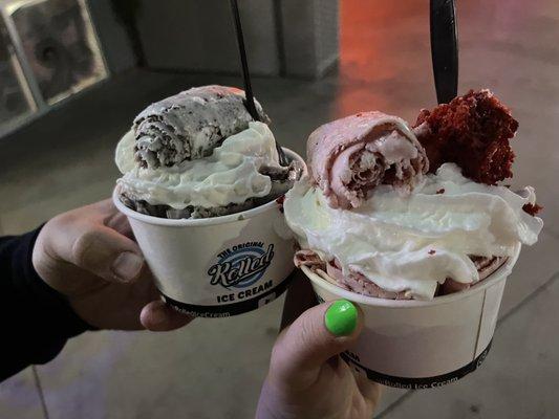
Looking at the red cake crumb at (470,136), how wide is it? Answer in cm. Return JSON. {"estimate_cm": 5.1}
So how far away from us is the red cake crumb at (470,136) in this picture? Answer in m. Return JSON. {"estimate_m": 0.432}
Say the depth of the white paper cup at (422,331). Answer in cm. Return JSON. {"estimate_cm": 45.3}
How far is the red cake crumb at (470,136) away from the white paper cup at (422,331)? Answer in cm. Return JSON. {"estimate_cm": 10.4}
